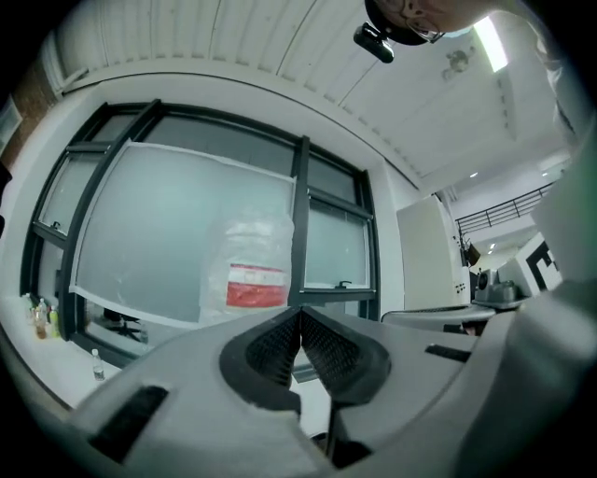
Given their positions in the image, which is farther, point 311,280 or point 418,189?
point 418,189

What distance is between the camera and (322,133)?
3.973ft

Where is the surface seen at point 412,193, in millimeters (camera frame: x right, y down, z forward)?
(1620, -647, 1631)

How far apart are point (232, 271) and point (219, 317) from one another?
10.9 centimetres

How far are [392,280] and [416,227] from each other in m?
0.508

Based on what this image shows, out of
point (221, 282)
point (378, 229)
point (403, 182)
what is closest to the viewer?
point (221, 282)

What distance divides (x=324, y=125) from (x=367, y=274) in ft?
4.953

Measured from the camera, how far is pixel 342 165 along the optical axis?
1.544 meters

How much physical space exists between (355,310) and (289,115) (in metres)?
1.999

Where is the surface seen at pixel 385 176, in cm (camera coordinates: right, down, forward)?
(96.1, -68.9, 133.9)

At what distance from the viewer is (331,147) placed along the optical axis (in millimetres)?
1356

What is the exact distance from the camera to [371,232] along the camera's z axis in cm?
135.1

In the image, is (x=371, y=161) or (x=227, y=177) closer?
(x=227, y=177)

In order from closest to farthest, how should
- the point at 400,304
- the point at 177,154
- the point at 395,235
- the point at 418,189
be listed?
the point at 177,154
the point at 400,304
the point at 395,235
the point at 418,189

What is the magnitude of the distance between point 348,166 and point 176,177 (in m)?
1.729

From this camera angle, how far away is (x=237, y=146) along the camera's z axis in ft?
3.597

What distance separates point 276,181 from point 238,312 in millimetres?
1042

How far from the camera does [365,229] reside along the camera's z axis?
139.5 centimetres

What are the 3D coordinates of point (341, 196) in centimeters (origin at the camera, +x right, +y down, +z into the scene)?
(48.2, -47.8, 150.0)

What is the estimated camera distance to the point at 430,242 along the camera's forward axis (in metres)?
0.861

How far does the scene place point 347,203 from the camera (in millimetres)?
1254

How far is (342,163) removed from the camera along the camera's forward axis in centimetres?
153.1
